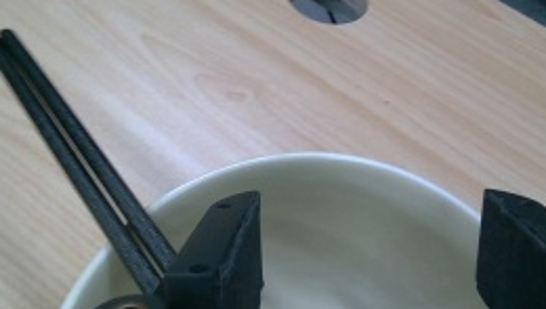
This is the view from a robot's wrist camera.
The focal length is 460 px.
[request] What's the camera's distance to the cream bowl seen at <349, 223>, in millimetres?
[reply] 140 millimetres
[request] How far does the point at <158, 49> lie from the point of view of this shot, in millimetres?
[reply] 248 millimetres
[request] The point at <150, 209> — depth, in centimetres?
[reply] 9.8 centimetres
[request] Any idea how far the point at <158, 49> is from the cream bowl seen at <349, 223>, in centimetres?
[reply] 15.4 centimetres
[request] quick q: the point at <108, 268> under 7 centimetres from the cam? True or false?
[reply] false
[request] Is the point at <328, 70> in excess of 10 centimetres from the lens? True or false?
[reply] true
